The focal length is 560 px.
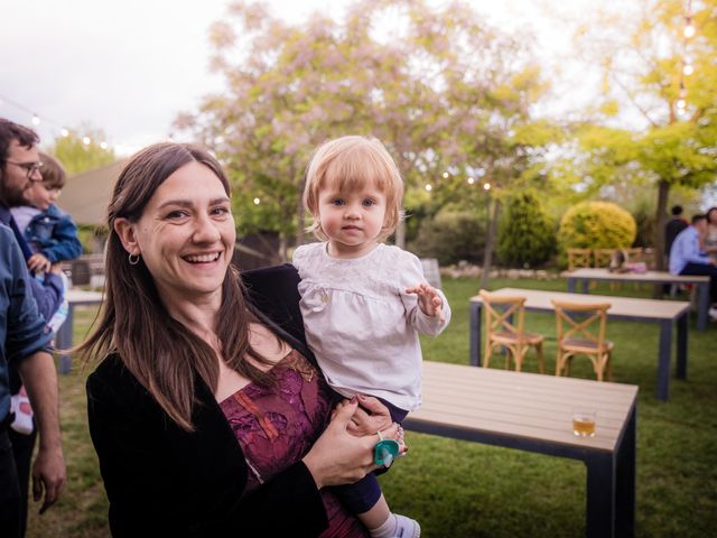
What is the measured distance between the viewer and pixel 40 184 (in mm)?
3951

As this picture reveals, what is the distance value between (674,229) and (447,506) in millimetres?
10964

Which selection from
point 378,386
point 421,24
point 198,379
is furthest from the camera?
point 421,24

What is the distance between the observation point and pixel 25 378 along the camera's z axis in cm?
195

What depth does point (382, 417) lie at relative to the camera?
1.61 metres

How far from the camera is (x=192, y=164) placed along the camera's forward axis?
1391 millimetres

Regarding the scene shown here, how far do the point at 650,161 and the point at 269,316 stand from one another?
1181 cm

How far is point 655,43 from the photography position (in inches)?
458

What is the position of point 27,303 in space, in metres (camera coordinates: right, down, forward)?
(-1.09, 0.11, 1.85)

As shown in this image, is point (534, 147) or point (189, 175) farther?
point (534, 147)

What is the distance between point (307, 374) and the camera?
62.5 inches

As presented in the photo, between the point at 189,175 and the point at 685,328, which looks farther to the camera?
the point at 685,328

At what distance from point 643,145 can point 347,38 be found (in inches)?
242

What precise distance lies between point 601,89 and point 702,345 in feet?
20.7

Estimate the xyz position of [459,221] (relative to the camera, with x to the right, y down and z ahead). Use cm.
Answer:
(348, -164, 1927)

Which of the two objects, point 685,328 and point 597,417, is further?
point 685,328

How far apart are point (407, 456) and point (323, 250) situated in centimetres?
310

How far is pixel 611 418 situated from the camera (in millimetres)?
2771

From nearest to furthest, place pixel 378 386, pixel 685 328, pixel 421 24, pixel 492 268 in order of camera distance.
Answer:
pixel 378 386
pixel 685 328
pixel 421 24
pixel 492 268

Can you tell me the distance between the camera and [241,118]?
11.6 metres

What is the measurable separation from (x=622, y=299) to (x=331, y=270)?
6303 millimetres

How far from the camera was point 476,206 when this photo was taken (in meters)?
17.3

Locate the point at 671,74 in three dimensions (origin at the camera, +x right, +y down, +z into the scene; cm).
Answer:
(630, -391, 1128)
